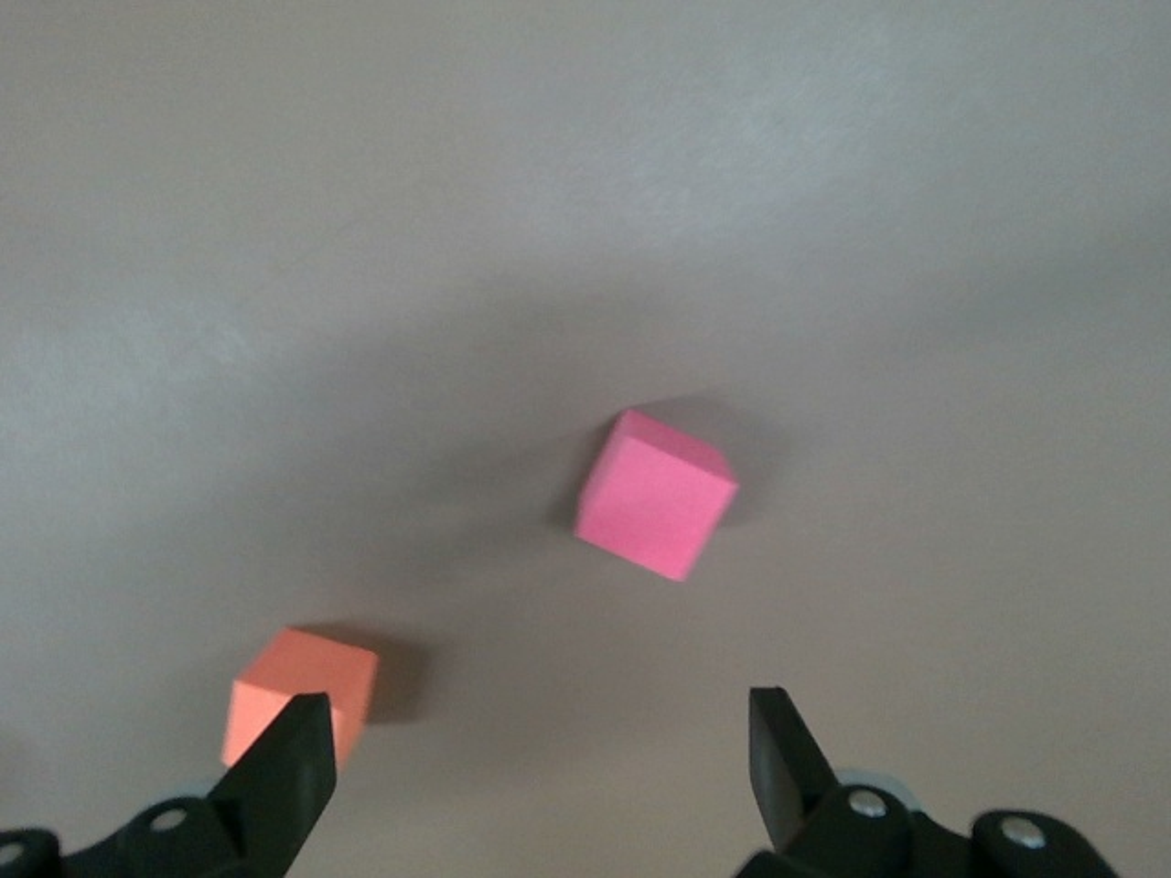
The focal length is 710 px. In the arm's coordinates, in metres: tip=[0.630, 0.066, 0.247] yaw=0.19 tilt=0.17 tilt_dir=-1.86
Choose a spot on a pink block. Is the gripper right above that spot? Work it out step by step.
Pink block: at (661, 489)
Where the gripper would land: (601, 427)
Gap right in the picture ~ 0.032 m
Gap up in the picture ~ -0.016 m
Picture right, in the arm's axes = (cos(yaw), sin(yaw)) = (cos(0.19), sin(0.19)) = (0.982, 0.189)
Picture up, in the arm's axes = (-sin(yaw), cos(yaw)) = (-0.189, 0.982)
Move = gap right * picture right + gap up * picture up = 0.032 * (0.982, 0.189) + (-0.016) * (-0.189, 0.982) = (0.034, -0.010) m
Target = tip + move = (0.630, 0.066) + (0.034, -0.010) = (0.664, 0.056) m
Distance to move = sqrt(0.034**2 + (-0.010)**2) = 0.035 m
Lined up (within 0.02 m)? 0.035 >= 0.02, so no
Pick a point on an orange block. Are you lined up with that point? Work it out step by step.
Orange block: at (299, 663)
Where the gripper would land: (601, 427)
Gap right in the picture ~ -0.186 m
Gap up in the picture ~ -0.143 m
Picture right, in the arm's axes = (cos(yaw), sin(yaw)) = (cos(0.19), sin(0.19)) = (0.982, 0.189)
Picture up, in the arm's axes = (-sin(yaw), cos(yaw)) = (-0.189, 0.982)
Move = gap right * picture right + gap up * picture up = -0.186 * (0.982, 0.189) + (-0.143) * (-0.189, 0.982) = (-0.156, -0.176) m
Target = tip + move = (0.630, 0.066) + (-0.156, -0.176) = (0.474, -0.110) m
Distance to move = sqrt((-0.156)**2 + (-0.176)**2) = 0.235 m
Lined up (within 0.02 m)? 0.235 >= 0.02, so no
